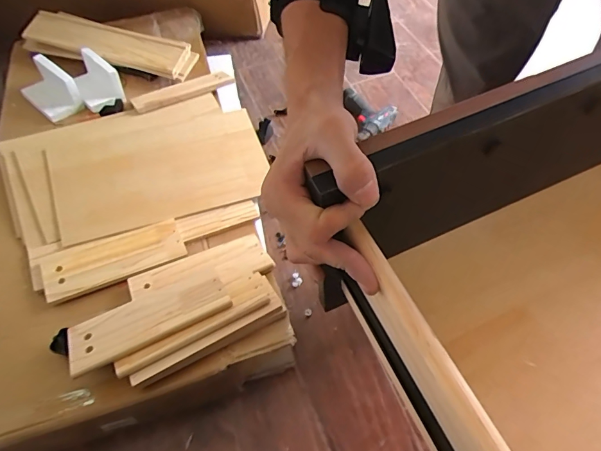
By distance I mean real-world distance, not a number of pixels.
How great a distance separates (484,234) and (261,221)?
2.222 feet

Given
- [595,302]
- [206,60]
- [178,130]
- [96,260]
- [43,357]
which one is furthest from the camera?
[206,60]

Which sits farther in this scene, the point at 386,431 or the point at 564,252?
the point at 386,431

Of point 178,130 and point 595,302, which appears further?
point 178,130

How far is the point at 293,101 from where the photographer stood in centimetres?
30.4

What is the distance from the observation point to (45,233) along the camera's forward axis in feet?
3.14

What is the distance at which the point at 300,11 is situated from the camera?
0.32 metres

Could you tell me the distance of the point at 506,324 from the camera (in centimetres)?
34.5

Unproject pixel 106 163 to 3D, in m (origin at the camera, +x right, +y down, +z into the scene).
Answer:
(-0.470, -0.150, 0.973)

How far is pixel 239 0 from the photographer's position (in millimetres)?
1322

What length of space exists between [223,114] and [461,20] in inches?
30.46

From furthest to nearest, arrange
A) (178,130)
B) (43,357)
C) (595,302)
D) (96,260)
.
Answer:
(178,130), (96,260), (43,357), (595,302)

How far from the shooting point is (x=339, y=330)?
0.88 meters

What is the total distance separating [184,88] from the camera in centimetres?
115.2

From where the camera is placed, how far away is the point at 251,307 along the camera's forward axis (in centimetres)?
77.1

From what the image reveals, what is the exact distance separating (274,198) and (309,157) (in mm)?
36

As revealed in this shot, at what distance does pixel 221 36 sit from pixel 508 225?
125.9cm

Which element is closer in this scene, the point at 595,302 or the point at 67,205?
the point at 595,302

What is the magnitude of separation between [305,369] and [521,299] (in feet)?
1.89

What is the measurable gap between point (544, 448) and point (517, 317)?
10.0 centimetres

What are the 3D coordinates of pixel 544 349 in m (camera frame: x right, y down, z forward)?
(0.201, 0.102, 0.330)

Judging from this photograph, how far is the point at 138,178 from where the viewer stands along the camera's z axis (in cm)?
99.0

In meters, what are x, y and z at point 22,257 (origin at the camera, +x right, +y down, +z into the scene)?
(-0.630, 0.072, 0.910)
